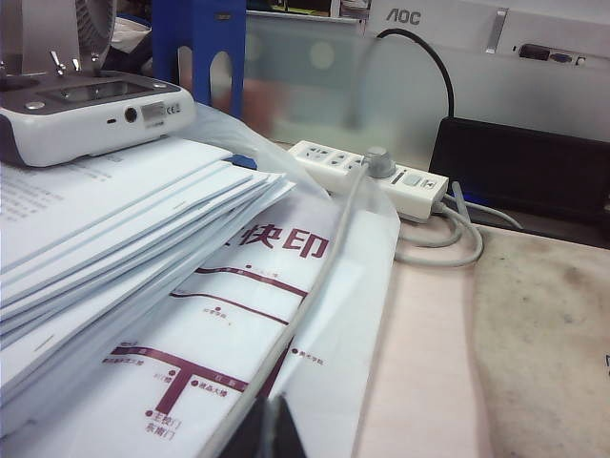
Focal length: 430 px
How far do the fingertips need to slide left or right to match up with the power strip at x=367, y=176? 6.7 cm right
